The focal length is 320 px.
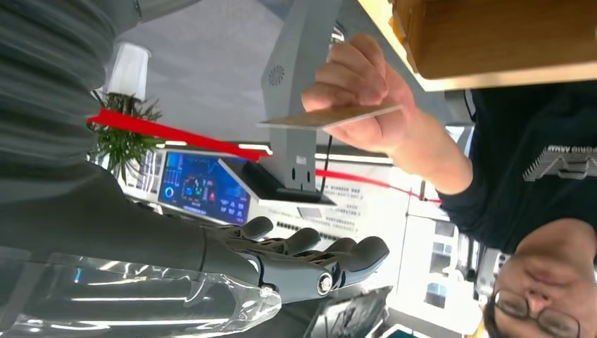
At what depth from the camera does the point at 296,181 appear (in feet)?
4.539

